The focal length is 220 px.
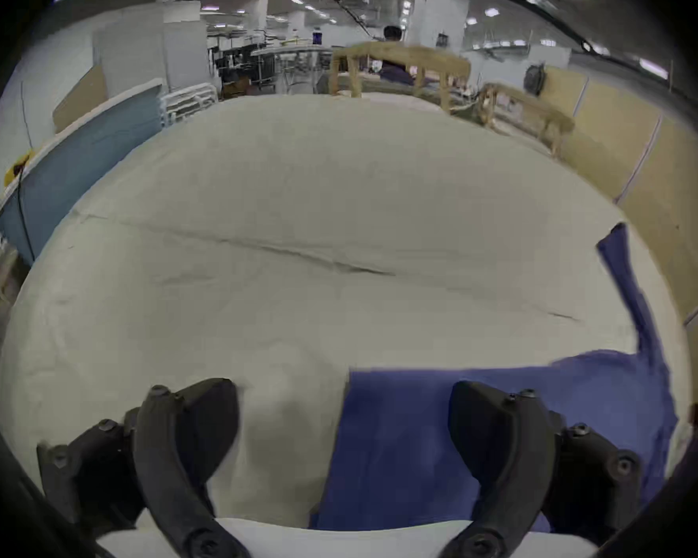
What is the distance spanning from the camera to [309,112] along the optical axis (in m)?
0.39

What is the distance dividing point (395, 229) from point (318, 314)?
9.3 centimetres

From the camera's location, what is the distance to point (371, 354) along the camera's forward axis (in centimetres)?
11.7

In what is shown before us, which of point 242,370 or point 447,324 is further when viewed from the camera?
point 447,324

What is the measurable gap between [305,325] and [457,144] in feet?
1.32

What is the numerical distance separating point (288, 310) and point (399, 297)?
6.8 cm

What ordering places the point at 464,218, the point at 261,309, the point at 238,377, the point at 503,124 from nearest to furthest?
the point at 238,377 → the point at 261,309 → the point at 464,218 → the point at 503,124

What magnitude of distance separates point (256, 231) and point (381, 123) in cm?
34.2

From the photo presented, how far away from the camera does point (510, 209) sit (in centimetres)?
21.6

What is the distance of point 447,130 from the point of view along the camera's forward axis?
1.236 feet

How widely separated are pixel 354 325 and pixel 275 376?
0.05 meters

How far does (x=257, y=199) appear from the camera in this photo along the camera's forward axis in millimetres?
192

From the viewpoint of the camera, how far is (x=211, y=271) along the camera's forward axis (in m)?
0.14

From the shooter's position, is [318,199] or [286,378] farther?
[318,199]

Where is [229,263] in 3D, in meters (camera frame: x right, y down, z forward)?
(-0.086, -0.011, 0.147)

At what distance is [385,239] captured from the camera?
168 mm

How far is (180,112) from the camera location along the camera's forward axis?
56.4 centimetres

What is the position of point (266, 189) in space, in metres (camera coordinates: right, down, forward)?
(-0.081, -0.088, 0.201)

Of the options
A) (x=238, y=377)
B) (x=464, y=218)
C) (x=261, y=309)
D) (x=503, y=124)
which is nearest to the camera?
(x=238, y=377)

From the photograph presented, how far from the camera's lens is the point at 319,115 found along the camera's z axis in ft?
1.22

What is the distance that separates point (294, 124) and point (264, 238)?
0.30m

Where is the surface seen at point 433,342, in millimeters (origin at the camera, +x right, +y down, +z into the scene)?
(49, 37, 122)

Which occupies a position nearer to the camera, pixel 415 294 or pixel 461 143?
pixel 415 294
